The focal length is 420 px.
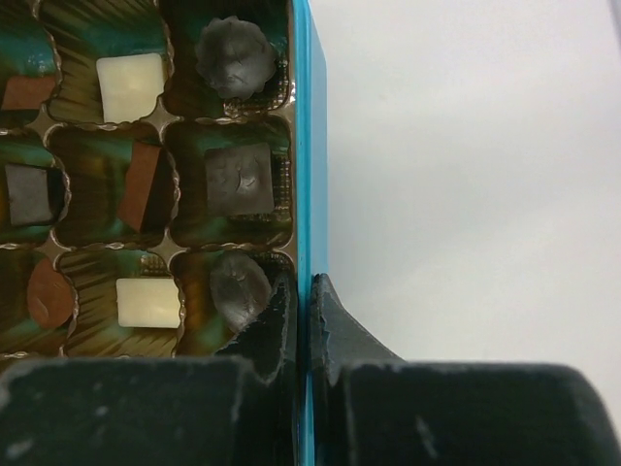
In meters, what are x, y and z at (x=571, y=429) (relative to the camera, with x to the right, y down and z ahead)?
(0.019, 0.015, 0.031)

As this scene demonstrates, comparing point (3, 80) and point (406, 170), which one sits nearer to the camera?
point (3, 80)

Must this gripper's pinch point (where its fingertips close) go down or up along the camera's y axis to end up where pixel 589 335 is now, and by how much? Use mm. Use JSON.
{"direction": "down", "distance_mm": 78}

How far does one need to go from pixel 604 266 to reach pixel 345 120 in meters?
0.288

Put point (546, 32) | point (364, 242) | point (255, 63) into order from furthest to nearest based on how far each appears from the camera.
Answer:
point (546, 32) → point (364, 242) → point (255, 63)

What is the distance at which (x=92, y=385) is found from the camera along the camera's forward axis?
0.108ft

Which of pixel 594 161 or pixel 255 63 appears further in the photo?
pixel 594 161

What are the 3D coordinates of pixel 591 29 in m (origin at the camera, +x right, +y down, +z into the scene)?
(0.271, -0.196, 0.402)

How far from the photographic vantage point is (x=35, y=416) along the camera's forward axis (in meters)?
0.031

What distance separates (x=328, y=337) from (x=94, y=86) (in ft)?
0.531

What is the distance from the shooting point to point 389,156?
0.331 meters

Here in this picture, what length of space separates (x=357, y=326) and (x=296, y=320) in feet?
0.047

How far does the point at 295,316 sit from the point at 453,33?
33.8 centimetres

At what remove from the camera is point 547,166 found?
0.379 m

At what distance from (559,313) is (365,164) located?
22.7cm

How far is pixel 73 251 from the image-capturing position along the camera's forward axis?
0.593 ft

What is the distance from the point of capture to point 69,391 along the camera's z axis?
0.033m

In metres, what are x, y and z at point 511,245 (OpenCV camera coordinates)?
(0.175, 0.011, 0.363)

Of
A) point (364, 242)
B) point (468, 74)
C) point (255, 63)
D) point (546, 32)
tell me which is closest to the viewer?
point (255, 63)

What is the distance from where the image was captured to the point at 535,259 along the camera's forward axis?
37.0cm

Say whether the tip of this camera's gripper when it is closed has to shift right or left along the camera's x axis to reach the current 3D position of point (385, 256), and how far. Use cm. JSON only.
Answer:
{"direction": "right", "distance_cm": 6.0}

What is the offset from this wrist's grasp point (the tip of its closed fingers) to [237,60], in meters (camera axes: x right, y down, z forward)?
(-0.027, -0.085, 0.015)

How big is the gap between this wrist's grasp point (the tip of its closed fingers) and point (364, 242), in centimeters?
17.8

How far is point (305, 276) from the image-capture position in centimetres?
12.8

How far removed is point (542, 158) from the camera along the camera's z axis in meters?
0.377

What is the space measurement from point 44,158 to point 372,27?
0.844 ft

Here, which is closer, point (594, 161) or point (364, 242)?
point (364, 242)
